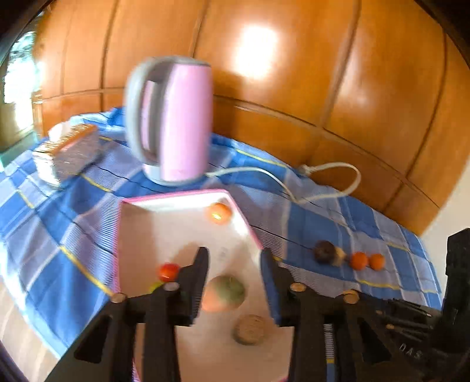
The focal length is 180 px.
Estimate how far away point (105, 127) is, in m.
0.496
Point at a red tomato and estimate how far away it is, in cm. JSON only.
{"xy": [169, 271], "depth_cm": 18.8}
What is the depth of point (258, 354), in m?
0.149
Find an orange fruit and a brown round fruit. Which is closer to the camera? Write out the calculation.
Orange fruit: pixel (219, 212), depth ~ 27.8 cm
Brown round fruit: pixel (250, 328), depth ~ 15.2 cm
Compare the depths: 15.2 < 27.8
Closer: brown round fruit
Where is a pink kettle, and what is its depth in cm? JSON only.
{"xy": [176, 120], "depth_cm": 25.9}
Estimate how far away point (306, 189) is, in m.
0.449
